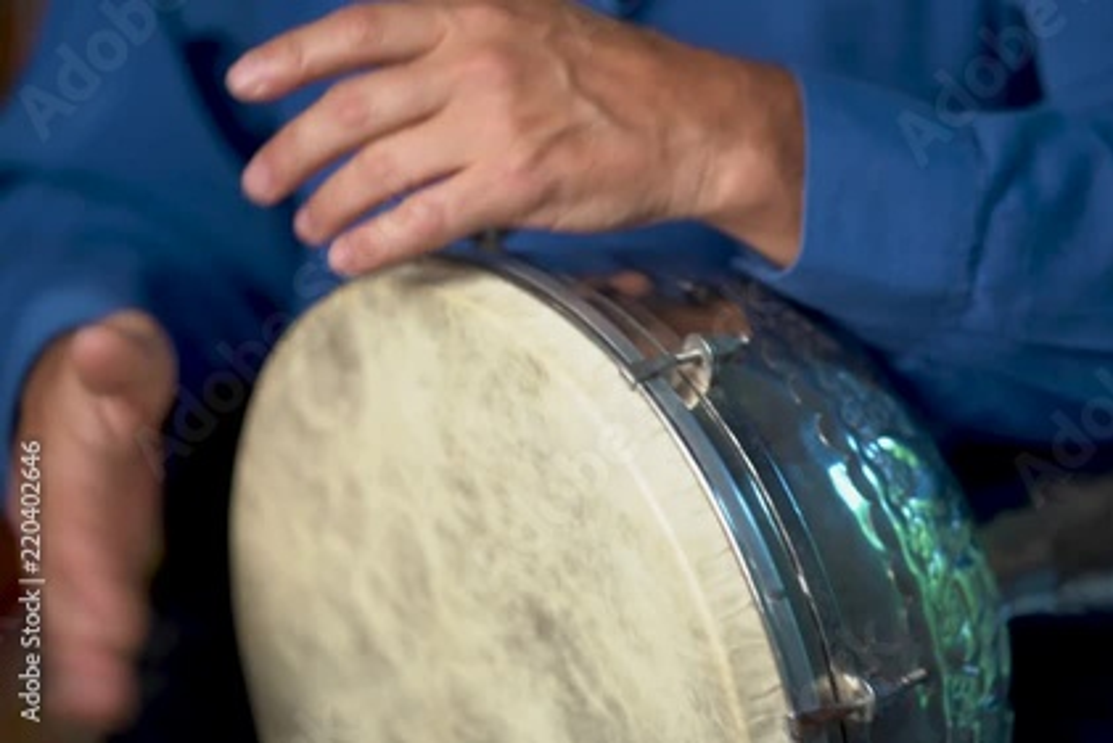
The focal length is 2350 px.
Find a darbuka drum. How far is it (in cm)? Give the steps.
Location: (598, 527)
Endpoints: (239, 474), (990, 580)
Span in pixels = √((990 − 239)² + (580 − 474)²) = 758 px
Physical span ≈ 27.0 cm
Depth = focal length × physical span ÷ span in pixels = 2350 × 27.0 ÷ 758 = 83.7 cm
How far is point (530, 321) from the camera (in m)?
0.82
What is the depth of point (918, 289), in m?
0.86
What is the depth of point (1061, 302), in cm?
86.2
